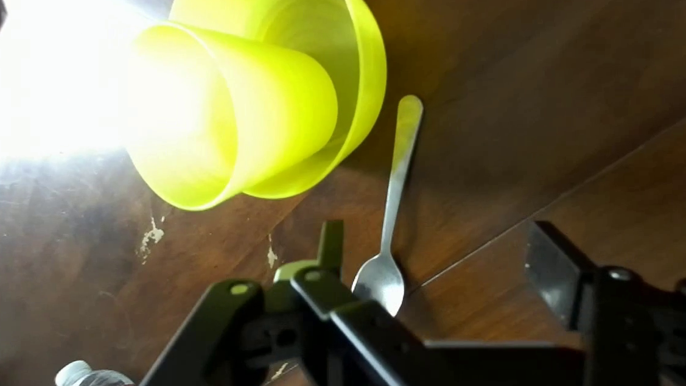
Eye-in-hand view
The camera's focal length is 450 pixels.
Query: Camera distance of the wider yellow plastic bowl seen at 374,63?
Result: 0.196 metres
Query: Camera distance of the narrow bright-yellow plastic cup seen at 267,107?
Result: 0.180 metres
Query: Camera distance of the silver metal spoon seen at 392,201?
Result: 0.240 metres
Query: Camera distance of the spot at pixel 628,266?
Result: 0.187 metres
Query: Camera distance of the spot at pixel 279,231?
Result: 0.293 metres
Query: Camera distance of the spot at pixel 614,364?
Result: 0.079 metres
